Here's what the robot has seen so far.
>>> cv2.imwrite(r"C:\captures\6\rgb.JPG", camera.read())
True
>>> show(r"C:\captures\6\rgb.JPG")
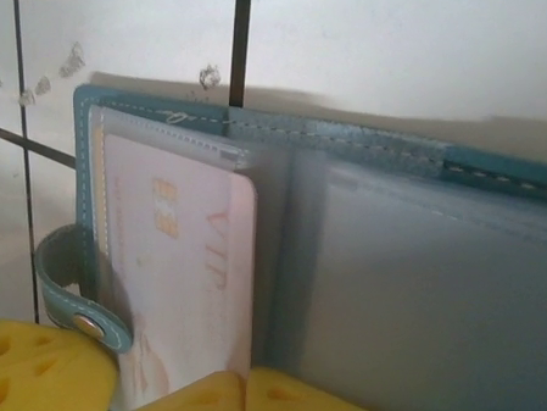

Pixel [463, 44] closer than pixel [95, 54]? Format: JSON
{"answer": true}
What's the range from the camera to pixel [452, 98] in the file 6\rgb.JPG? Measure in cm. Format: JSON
{"answer_cm": 7.1}
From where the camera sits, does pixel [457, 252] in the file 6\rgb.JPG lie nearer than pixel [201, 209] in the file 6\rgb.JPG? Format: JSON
{"answer": true}
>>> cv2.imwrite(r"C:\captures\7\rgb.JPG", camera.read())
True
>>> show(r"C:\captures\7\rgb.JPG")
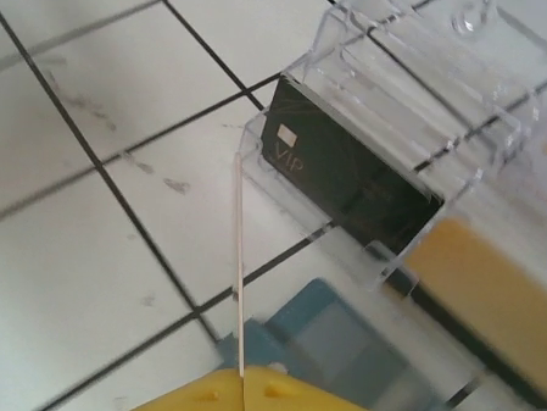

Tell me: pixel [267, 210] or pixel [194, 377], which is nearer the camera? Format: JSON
{"answer": "pixel [194, 377]"}
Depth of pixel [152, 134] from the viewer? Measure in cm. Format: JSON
{"answer_cm": 27.3}
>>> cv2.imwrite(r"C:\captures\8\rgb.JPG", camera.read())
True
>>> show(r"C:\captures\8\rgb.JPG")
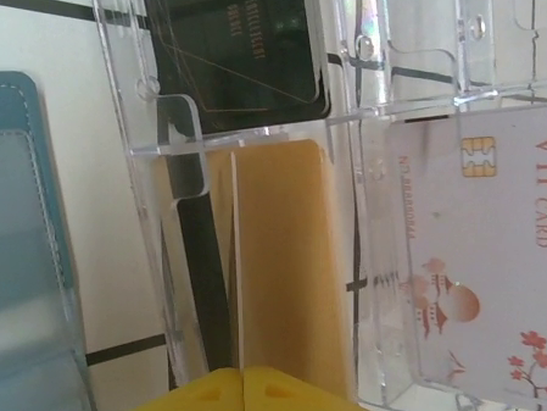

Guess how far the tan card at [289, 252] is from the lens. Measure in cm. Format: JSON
{"answer_cm": 12.5}
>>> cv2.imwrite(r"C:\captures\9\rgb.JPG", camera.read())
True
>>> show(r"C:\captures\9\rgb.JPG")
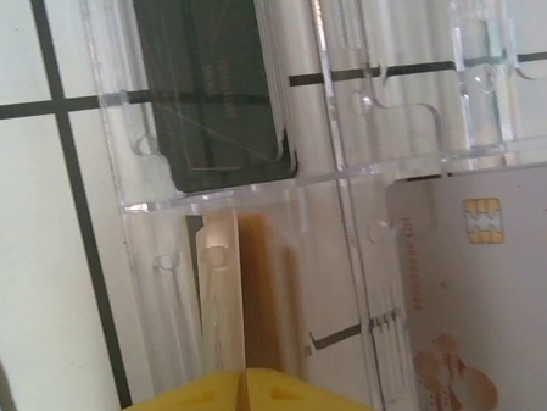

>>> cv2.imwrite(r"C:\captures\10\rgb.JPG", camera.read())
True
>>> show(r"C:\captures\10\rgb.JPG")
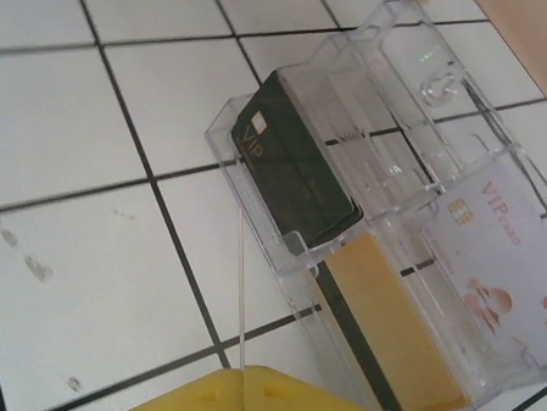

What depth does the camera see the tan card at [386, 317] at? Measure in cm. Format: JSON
{"answer_cm": 23.7}
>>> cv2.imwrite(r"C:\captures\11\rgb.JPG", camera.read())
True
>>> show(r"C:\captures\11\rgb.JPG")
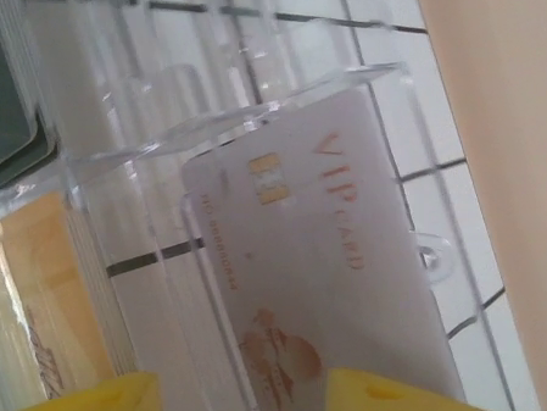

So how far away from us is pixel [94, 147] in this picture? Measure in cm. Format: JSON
{"answer_cm": 16.5}
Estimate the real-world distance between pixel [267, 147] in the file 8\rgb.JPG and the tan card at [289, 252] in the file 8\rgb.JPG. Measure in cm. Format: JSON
{"answer_cm": 2.8}
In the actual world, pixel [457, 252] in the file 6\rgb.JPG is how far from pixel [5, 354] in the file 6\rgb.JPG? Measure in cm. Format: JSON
{"answer_cm": 11.9}
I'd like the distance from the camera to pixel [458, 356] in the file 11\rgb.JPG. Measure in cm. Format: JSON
{"answer_cm": 30.1}
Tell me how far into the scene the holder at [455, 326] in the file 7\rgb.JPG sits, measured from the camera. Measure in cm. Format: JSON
{"answer_cm": 22.1}
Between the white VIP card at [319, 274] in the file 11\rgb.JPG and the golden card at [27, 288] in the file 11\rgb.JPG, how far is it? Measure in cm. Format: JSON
{"answer_cm": 7.0}
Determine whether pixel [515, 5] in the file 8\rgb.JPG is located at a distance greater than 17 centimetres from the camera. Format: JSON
{"answer": true}
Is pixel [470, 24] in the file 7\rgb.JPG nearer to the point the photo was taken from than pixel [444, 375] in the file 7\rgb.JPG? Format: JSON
{"answer": false}
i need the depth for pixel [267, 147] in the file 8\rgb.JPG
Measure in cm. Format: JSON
{"answer_cm": 12.6}
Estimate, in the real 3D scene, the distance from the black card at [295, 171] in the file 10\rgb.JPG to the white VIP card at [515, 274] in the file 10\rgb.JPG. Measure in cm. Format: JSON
{"answer_cm": 11.7}
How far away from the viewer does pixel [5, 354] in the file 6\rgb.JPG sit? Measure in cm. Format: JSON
{"answer_cm": 12.5}
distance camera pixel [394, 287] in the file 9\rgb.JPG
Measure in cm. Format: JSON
{"answer_cm": 20.4}
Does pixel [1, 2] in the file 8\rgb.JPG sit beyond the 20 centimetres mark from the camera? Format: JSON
{"answer": false}
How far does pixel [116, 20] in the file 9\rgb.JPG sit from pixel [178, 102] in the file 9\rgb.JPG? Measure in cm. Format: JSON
{"answer_cm": 3.1}
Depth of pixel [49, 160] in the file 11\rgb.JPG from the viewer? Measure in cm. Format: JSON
{"answer_cm": 10.1}
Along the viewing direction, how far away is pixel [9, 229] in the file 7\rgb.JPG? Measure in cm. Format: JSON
{"answer_cm": 23.3}
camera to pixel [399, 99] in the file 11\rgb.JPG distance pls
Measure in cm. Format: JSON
{"answer_cm": 31.9}
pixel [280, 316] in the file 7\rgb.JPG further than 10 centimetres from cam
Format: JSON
{"answer": true}
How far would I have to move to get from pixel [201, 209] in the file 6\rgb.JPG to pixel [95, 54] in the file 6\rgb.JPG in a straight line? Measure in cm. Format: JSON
{"answer_cm": 6.4}
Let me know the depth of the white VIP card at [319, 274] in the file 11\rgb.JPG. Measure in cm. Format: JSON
{"answer_cm": 11.3}
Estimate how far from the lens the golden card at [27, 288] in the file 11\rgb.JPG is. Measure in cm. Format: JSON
{"answer_cm": 11.1}
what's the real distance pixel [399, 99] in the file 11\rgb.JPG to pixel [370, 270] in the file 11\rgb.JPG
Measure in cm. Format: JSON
{"answer_cm": 23.5}
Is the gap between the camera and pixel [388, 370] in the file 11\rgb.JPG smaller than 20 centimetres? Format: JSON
{"answer": true}
